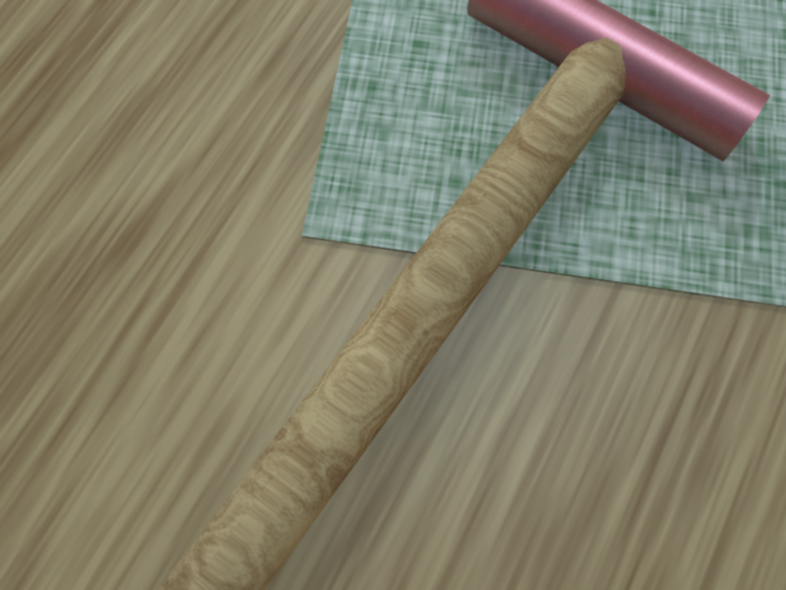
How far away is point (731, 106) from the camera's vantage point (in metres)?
0.26

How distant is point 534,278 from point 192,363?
12.1cm

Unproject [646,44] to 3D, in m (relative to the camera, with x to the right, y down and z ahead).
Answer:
(0.089, -0.088, 0.270)

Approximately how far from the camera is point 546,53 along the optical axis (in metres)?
0.28

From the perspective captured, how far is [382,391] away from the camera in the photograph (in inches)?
9.09

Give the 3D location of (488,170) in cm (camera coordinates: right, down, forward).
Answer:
(3.2, -4.1, 25.7)

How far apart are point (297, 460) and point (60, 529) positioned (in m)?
0.08

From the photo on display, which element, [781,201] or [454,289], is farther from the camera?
[781,201]

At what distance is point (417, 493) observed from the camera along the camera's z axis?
24.5 cm

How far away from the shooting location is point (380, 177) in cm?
28.2

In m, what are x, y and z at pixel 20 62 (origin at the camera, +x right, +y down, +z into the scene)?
(-0.145, -0.090, 0.300)

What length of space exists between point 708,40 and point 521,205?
0.12 metres

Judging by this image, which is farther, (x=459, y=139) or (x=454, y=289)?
(x=459, y=139)

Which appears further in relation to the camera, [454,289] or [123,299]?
[123,299]

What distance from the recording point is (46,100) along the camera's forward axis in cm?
29.5

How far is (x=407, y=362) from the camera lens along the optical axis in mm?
235

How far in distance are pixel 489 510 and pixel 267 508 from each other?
0.07 meters

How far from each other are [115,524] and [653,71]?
0.23 m

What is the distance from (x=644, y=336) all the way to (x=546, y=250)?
44mm

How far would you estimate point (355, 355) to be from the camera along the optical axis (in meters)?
0.23

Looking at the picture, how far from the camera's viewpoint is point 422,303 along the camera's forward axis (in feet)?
0.78
